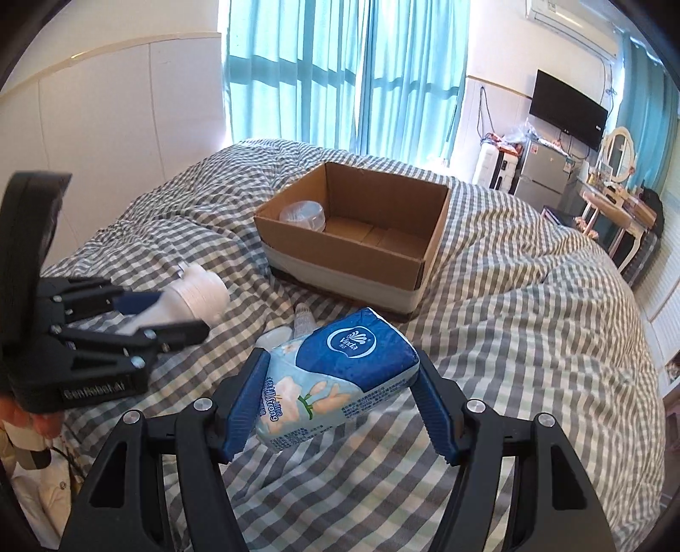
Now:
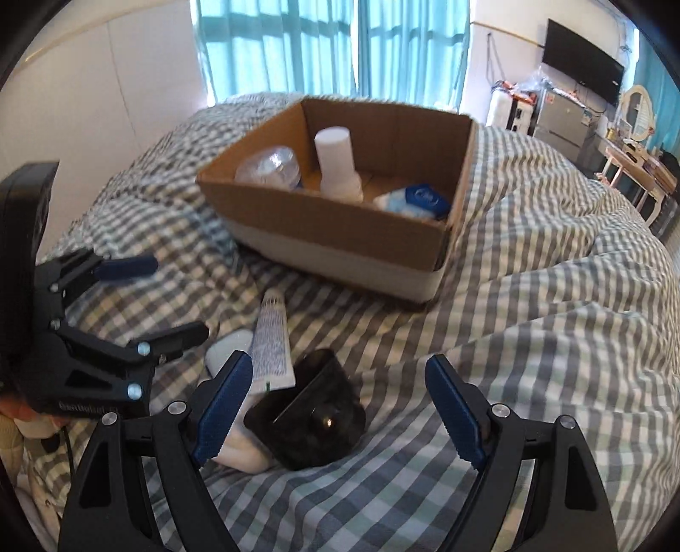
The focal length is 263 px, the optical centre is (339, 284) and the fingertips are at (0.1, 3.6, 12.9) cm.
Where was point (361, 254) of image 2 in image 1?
[367, 278]
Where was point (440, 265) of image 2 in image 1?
[418, 286]
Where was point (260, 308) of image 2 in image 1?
[294, 314]
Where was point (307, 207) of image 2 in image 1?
[330, 245]
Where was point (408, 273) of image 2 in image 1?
[397, 292]
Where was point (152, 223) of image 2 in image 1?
[211, 244]
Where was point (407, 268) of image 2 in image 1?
[396, 288]
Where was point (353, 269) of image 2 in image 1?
[360, 289]
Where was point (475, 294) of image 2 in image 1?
[443, 309]
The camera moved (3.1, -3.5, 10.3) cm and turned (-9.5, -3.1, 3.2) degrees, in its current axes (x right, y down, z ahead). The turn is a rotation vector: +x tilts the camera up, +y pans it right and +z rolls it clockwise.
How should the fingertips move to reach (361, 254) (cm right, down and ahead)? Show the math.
Match in image 1: (367, 278)
Lens distortion: too large to triangulate
Depth ≈ 18.1 cm
Right of the camera = (x - centre x) * depth / focal length = (361 - 339) * 18.1 / 263 = 1.5 cm
Down from the camera = (y - centre y) * depth / focal length = (254 - 284) * 18.1 / 263 = -2.1 cm
Offset = (right, down, depth) - fingertips = (1.5, -2.1, 18.1) - (0.1, 3.6, 12.9) = (1.4, -5.7, 5.2) cm
Between the fingers? no
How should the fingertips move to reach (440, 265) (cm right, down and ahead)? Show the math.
Match in image 1: (418, 286)
Lens distortion: small
Corrected for the turn = (418, 286) rotated by (9.5, 3.1, -3.2) degrees = (434, 237)
Disparity in y = 237 - 265 = -28 px
Pixels from centre = 237 - 284 = -47 px
Depth = (focal length * move down - pixels from centre * move ahead) / disparity = (263 * (-3.5) - (-47) * 10.3) / (-28) = (-920.5 - (-484.1)) / (-28) = -436.4 / (-28) = 15.6 cm
Right of the camera ≈ 6.3 cm
Down from the camera ≈ -1.2 cm
Offset = (right, down, depth) - fingertips = (6.3, -1.2, 15.6) - (0.1, 3.6, 12.9) = (6.2, -4.8, 2.7) cm
Between the fingers? no
